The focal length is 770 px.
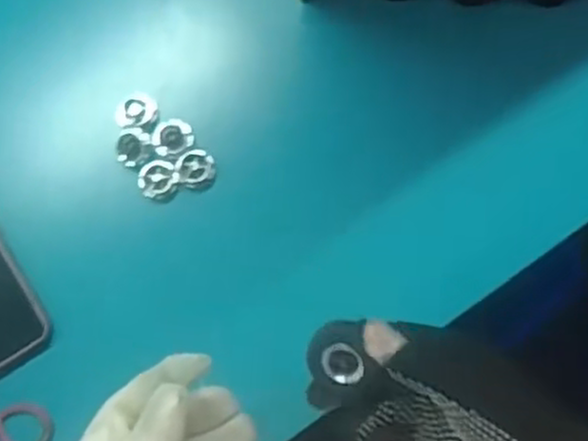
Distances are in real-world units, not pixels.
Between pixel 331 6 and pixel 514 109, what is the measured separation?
0.493 feet

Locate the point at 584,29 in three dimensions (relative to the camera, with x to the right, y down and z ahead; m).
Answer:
(0.199, -0.132, 0.554)

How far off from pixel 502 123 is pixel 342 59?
12.2 centimetres

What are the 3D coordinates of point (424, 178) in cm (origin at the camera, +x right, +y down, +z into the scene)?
(9.2, -3.0, 56.3)

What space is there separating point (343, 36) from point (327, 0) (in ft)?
0.095

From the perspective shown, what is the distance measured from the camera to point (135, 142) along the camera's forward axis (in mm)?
524

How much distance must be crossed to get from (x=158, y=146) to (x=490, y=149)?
0.235 m

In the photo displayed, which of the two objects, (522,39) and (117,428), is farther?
(522,39)

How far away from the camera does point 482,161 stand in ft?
1.835

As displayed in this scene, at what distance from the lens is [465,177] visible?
1.832 feet

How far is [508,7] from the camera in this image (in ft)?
1.833

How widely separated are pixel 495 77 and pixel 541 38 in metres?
0.040

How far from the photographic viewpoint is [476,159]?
1.837 feet

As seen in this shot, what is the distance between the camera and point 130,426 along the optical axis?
1.277 ft

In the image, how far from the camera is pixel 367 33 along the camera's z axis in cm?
57.0

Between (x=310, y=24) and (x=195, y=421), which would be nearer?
(x=195, y=421)

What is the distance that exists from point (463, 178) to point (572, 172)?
0.233 feet

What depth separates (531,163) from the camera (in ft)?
1.814

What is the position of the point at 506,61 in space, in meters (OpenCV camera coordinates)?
(0.149, -0.112, 0.560)

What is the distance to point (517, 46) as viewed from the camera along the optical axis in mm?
559

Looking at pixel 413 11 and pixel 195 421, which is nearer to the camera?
pixel 195 421
